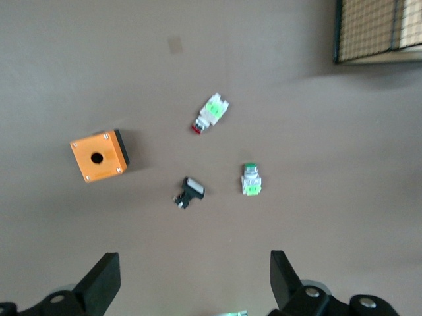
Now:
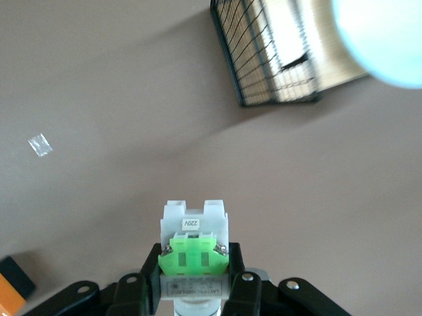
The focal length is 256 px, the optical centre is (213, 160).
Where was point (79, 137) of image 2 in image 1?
[206, 48]
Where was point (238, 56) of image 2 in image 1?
[355, 18]
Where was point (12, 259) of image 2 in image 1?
[119, 132]
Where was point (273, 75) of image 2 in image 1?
[406, 26]
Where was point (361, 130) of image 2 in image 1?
[409, 108]
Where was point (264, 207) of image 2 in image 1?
[321, 147]
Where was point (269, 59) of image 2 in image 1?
[407, 14]
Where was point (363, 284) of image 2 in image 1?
[370, 232]
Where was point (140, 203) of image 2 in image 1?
[233, 116]
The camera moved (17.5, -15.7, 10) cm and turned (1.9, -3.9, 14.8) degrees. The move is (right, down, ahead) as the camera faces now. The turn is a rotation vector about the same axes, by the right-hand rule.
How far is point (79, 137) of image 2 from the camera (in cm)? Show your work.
In image 1: (206, 48)
Lens distortion: small
Corrected for the turn = (206, 48) rotated by (-1.9, 3.9, -14.8) degrees = (196, 61)
Disparity in x = 196 - 79 = 117 px
Pixels from centre = 196 - 213 = -17 px
Depth = (focal length × move right - pixels from centre × move ahead) / disparity = (256 × 17.5 - (-17) × 10) / 117 = (4480 - (-170)) / 117 = 4650 / 117 = 39.7 cm
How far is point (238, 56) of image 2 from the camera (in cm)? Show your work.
In image 1: (355, 18)
Lens distortion: small
Corrected for the turn = (355, 18) rotated by (-1.9, 3.9, -14.8) degrees = (334, -10)
Disparity in x = 334 - 238 = 96 px
Pixels from centre = 334 - 213 = 121 px
Depth = (focal length × move right - pixels from centre × move ahead) / disparity = (256 × 17.5 - 121 × 10) / 96 = (4480 - 1210) / 96 = 3270 / 96 = 34.1 cm
